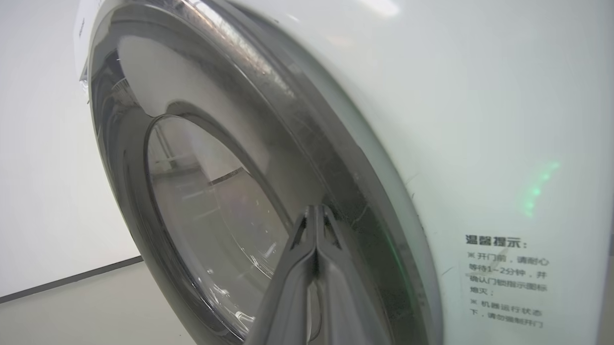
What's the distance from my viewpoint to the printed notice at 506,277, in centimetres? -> Depth: 10.1 centimetres.
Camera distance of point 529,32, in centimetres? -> Point 529,32 sits about 7.6 centimetres away.
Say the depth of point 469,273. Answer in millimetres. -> Roughly 112 millimetres from the viewpoint.
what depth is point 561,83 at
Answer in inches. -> Roughly 3.0 inches.
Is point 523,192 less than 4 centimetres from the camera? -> No.
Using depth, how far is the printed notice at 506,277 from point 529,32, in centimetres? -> I get 9.5 centimetres.
